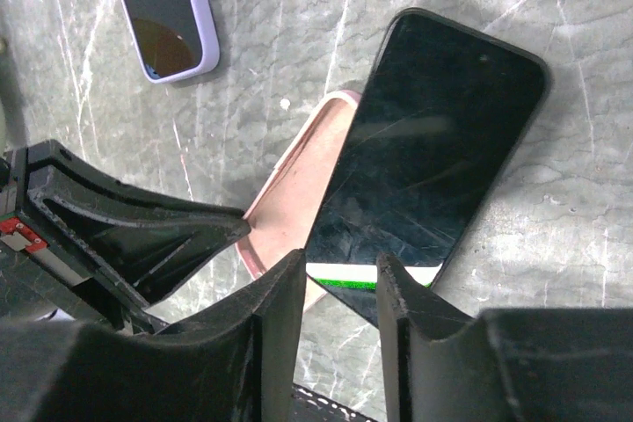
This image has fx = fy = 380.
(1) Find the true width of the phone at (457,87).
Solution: Around 7.0 centimetres across.
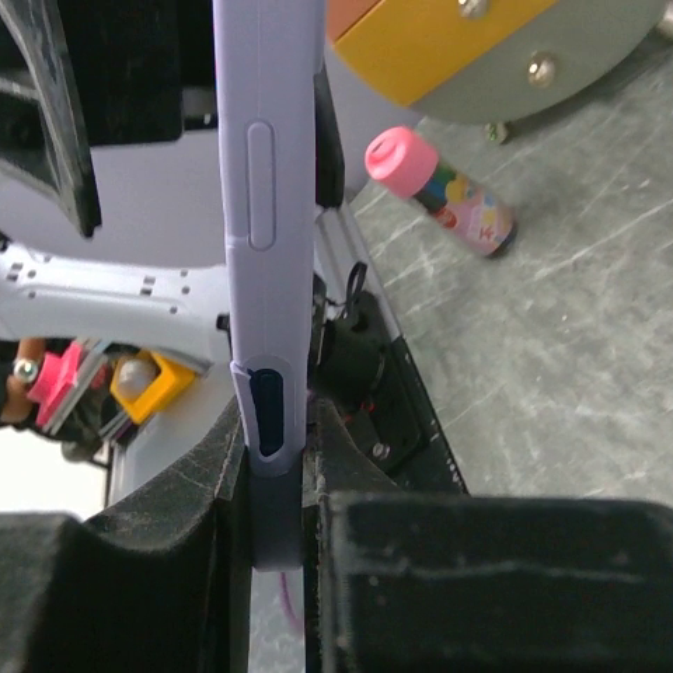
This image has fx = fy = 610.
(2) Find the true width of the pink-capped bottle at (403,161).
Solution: Around 3.5 centimetres across.
